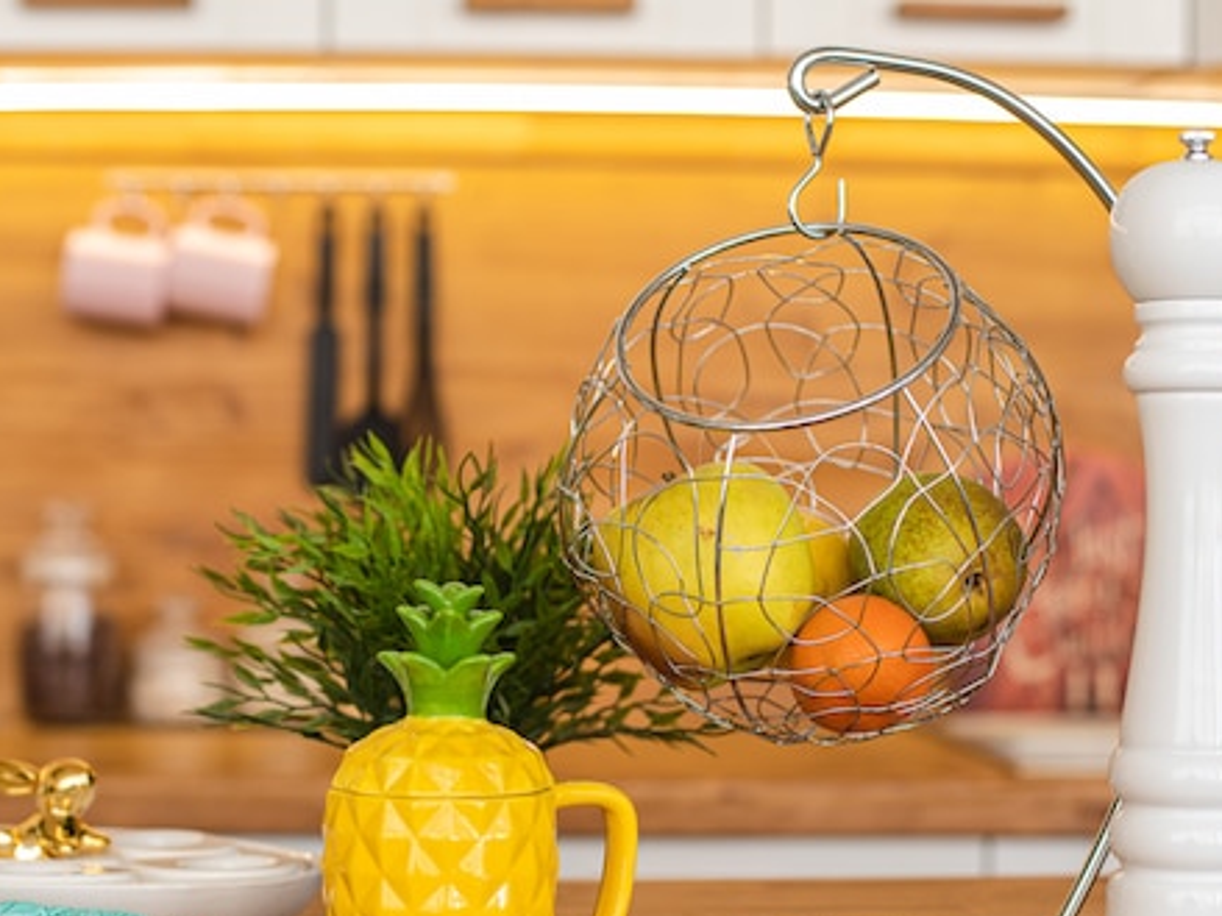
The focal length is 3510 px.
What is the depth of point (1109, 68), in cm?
280.6
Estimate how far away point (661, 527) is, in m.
1.51
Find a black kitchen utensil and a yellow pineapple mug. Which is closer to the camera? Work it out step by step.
Black kitchen utensil: pixel (324, 357), depth ≈ 312.7 cm
Yellow pineapple mug: pixel (457, 875), depth ≈ 143.6 cm
Depths: 143.6 < 312.7
Closer to the camera: yellow pineapple mug
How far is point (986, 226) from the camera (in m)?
3.19
